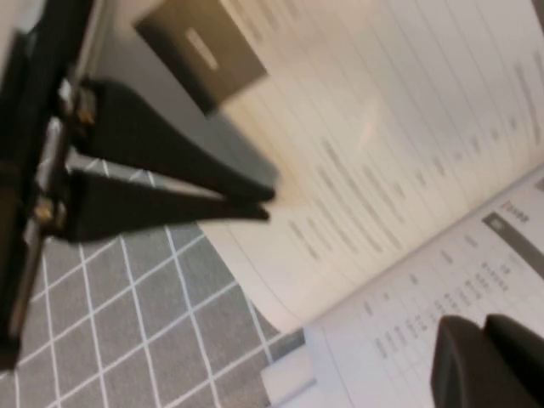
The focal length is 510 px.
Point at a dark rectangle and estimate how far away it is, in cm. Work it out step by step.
Location: (193, 36)
Edge pixels: (170, 69), (235, 23)
Size in the image = √((235 − 170)² + (69 − 23)²) = 80 px
Actual size ≈ 2.8 cm
Distance from the camera = focal length × actual size / size in the image = 510 × 2.8 / 80 = 17.9 cm
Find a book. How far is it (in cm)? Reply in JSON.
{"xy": [393, 112], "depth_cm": 21.3}
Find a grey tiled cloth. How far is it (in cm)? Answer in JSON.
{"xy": [142, 320], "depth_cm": 35.4}
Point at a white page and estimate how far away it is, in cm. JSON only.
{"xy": [371, 346], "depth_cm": 24.6}
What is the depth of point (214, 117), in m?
0.198
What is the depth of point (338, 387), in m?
0.246
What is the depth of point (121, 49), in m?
0.176
